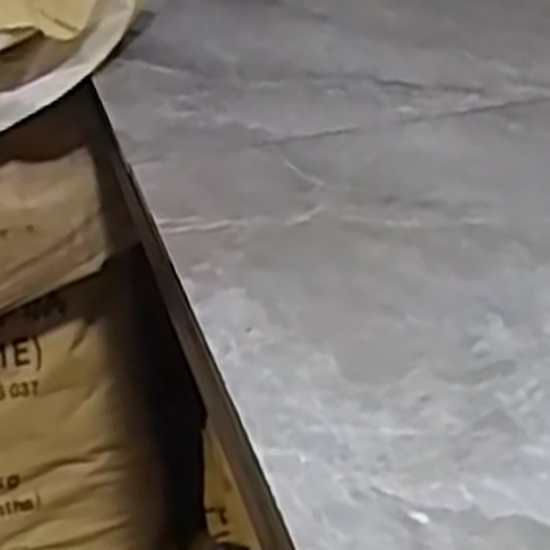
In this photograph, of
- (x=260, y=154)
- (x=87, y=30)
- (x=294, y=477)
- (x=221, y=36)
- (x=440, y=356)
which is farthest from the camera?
(x=221, y=36)

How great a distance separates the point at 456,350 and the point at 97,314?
64.3cm

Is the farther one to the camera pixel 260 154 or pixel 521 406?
pixel 260 154

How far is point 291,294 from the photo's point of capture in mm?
700

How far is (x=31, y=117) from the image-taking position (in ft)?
3.350

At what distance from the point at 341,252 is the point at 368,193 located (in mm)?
68

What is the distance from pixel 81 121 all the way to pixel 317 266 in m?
0.421

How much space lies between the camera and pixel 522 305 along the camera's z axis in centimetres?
69.7

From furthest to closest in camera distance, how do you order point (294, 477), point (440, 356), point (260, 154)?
1. point (260, 154)
2. point (440, 356)
3. point (294, 477)

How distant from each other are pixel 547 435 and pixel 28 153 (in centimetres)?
65.2

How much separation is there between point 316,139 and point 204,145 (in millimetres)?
91

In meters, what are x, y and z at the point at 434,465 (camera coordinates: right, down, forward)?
(0.081, 0.097, 0.570)

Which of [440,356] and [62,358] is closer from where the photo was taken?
[440,356]

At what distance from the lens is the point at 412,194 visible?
0.801 metres

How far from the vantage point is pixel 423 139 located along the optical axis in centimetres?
87.8

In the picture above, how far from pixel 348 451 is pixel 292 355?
0.290 ft

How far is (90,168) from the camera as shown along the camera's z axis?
109.9 cm

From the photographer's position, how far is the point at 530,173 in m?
0.832

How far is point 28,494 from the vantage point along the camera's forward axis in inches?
49.27

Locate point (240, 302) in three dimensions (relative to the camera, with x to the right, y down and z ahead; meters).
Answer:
(-0.022, 0.017, 0.701)

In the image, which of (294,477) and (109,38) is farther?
(109,38)

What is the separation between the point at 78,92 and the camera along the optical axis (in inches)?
40.55

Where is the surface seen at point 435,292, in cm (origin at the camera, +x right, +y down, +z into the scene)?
(10.2, 1.1, 71.2)
